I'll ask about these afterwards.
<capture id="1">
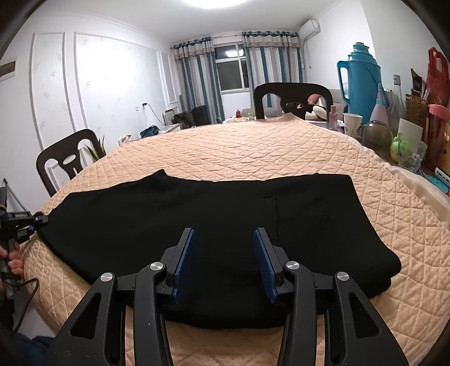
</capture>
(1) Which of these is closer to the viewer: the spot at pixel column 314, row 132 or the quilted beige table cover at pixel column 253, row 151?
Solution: The quilted beige table cover at pixel column 253, row 151.
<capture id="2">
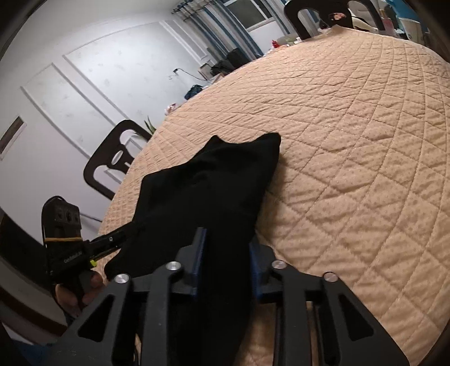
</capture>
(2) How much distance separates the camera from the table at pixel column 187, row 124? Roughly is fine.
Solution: Around 43 cm.
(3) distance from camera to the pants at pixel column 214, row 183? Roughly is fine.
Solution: Around 16 cm.
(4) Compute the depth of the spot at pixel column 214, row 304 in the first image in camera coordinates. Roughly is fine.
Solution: Around 11 cm.
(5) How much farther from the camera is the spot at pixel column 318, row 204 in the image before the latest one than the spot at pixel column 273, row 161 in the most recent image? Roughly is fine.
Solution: 2 cm.
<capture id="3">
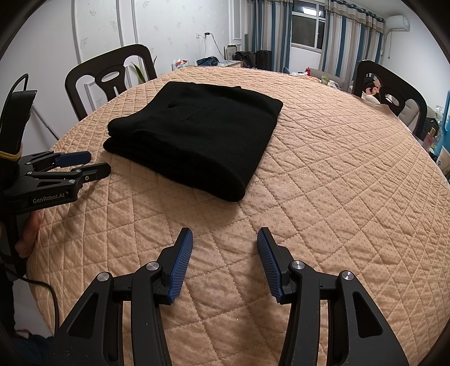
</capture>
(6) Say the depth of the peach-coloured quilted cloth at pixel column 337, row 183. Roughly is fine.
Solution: Around 16 cm.
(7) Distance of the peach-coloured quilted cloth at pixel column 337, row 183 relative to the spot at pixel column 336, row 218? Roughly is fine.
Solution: Around 5 cm.
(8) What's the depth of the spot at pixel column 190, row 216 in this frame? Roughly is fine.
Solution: Around 14 cm.
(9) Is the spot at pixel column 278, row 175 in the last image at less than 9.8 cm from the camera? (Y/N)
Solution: N.
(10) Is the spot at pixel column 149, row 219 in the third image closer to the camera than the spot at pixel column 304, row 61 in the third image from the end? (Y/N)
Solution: Y.
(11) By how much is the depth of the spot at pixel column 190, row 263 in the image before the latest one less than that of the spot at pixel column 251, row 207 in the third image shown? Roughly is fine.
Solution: 6 cm.
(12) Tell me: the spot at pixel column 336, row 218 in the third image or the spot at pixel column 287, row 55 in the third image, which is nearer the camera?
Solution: The spot at pixel column 336, row 218 in the third image.
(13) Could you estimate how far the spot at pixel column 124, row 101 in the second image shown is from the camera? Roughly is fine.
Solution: Around 157 cm.
